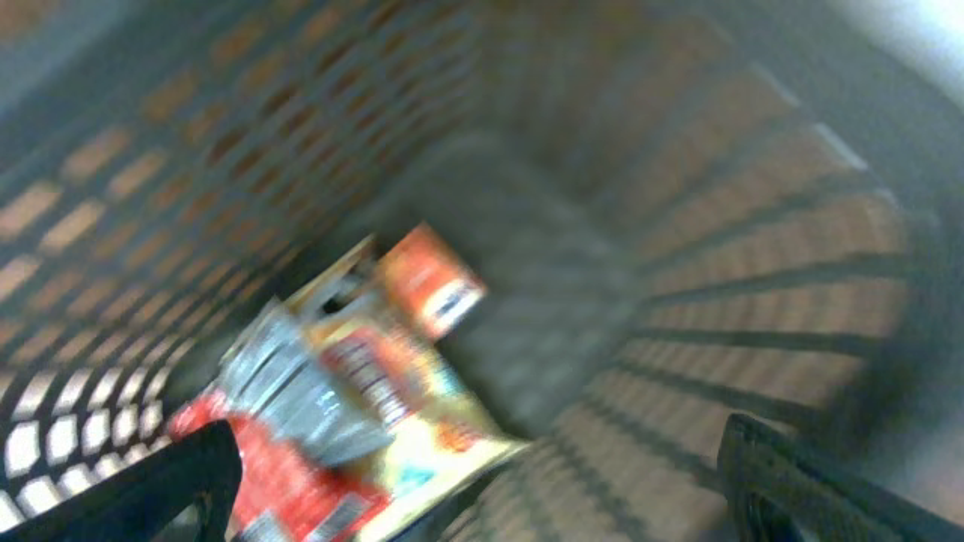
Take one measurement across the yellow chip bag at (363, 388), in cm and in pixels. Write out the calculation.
Actual size ≈ 17.8 cm
Endpoints: (294, 297), (445, 497)
Apparent size = √((445 - 294)² + (497 - 297)²) = 251 px
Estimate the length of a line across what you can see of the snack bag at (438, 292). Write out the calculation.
Actual size ≈ 7.3 cm
Endpoints: (395, 247), (462, 317)
Apparent size = √((462 - 395)² + (317 - 247)²) = 97 px
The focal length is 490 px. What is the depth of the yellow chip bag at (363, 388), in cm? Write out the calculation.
Distance = focal length × actual size / apparent size = 490 × 17.8 / 251 = 34.7 cm
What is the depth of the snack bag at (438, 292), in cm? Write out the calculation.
Distance = focal length × actual size / apparent size = 490 × 7.3 / 97 = 36.9 cm
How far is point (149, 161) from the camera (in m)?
0.222
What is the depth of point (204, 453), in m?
0.083
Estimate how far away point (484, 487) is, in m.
0.358
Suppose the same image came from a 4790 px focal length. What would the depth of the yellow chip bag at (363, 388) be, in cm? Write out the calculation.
Distance = focal length × actual size / apparent size = 4790 × 17.8 / 251 = 339.7 cm
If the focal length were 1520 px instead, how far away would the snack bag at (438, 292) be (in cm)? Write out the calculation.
Distance = focal length × actual size / apparent size = 1520 × 7.3 / 97 = 114.4 cm
